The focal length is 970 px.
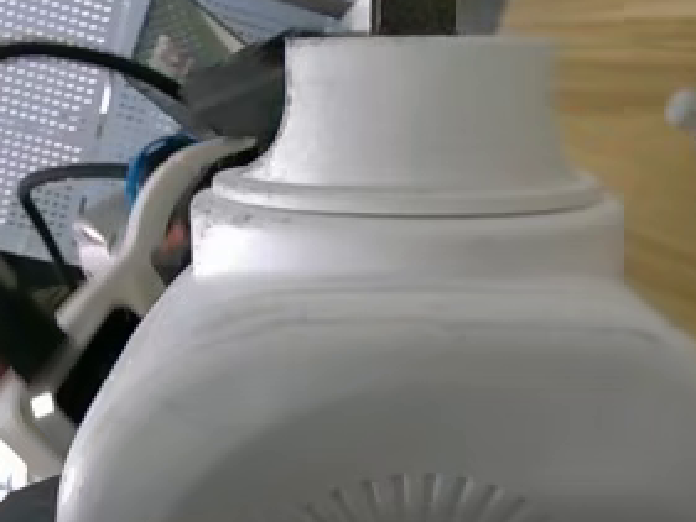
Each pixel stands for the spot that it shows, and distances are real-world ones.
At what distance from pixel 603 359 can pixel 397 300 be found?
0.049 feet

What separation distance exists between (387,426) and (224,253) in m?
0.02

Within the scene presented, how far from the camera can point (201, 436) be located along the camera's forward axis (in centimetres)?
6.6

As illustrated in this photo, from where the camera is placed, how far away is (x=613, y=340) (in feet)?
0.22

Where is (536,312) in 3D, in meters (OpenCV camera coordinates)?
(0.013, 0.004, 0.069)

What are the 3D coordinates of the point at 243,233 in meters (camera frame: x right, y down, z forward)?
(-0.008, -0.002, 0.076)

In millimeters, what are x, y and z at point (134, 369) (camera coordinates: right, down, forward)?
(-16, 8, 71)

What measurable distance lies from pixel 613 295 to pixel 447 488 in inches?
0.74

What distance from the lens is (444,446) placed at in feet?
0.22

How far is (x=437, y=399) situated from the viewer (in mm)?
67

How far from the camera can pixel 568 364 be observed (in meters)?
0.07

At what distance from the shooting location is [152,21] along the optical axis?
1.21 meters

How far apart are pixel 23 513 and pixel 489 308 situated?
0.04 meters

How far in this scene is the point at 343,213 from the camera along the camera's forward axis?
7.2 centimetres

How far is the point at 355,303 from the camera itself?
6.9 centimetres

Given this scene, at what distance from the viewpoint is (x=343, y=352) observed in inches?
2.62
